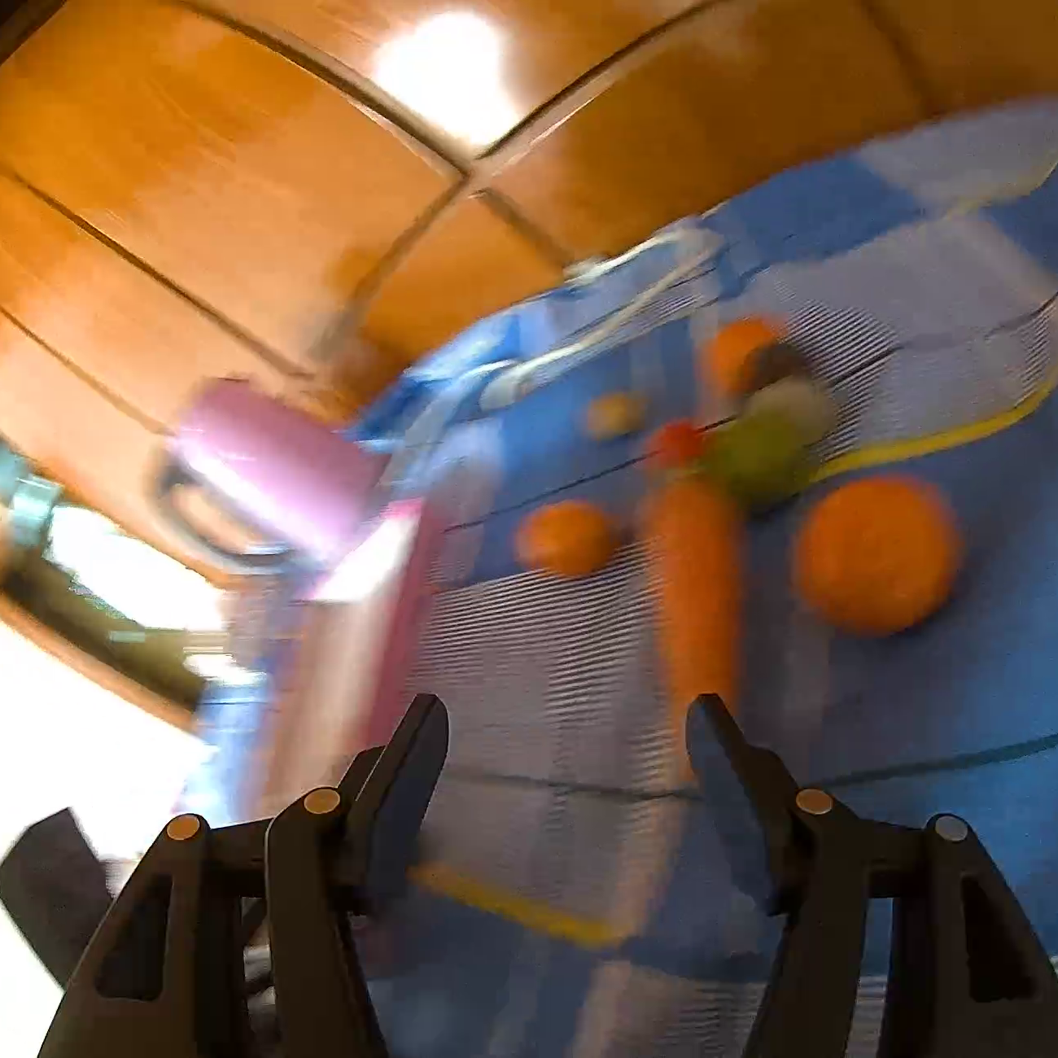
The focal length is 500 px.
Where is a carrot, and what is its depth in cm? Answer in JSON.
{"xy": [689, 516], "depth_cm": 16.2}
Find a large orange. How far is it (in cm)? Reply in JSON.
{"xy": [880, 548], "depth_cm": 10.2}
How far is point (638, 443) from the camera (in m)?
0.245
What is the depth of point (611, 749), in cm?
16.0
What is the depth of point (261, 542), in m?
0.469
